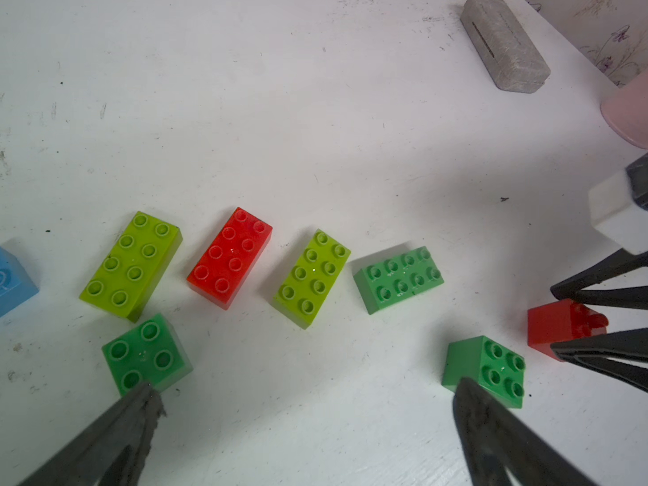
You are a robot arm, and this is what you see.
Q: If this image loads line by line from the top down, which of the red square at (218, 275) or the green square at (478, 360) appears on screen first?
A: The red square.
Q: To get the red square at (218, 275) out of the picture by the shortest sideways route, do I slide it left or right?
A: Left.
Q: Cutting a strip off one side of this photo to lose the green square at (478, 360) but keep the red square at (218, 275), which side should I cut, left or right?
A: Right.
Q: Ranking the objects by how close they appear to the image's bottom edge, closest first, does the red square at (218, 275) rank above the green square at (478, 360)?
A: No.
